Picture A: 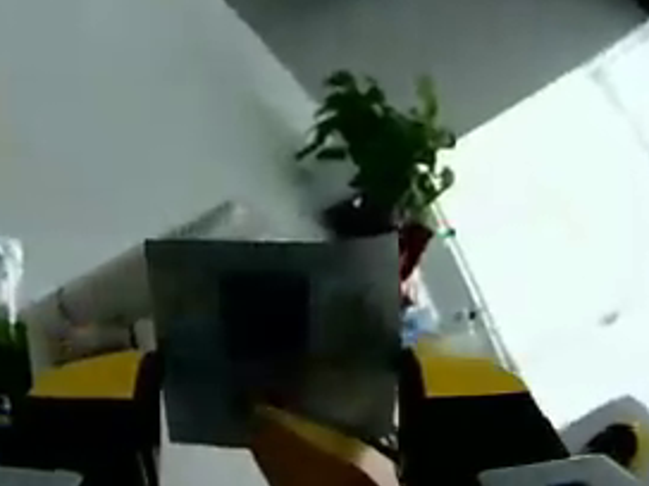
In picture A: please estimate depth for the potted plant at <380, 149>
around 40.4 in
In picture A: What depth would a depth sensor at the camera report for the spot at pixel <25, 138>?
around 14.5 in
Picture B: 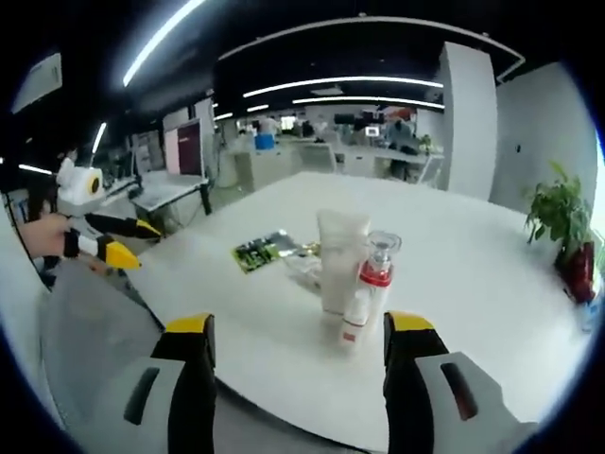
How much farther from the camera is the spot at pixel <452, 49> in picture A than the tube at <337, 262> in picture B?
96.2 in
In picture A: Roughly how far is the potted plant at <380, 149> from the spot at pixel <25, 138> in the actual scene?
around 30.0 in
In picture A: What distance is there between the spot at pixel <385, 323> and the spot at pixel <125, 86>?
around 22.0 in
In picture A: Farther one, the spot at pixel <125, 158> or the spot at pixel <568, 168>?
the spot at pixel <568, 168>
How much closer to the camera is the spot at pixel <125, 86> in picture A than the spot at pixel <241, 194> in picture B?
109.3 in
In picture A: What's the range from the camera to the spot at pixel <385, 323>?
around 4.7 in
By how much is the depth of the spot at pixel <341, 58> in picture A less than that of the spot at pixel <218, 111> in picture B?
63.2 in
